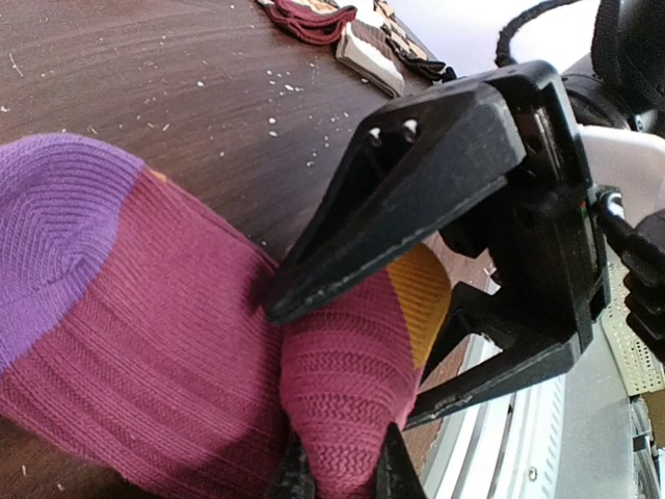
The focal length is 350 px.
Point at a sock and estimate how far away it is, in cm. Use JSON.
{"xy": [354, 358], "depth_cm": 8.3}
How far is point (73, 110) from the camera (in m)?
0.096
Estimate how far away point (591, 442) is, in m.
0.262
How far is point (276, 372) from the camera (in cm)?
10.2
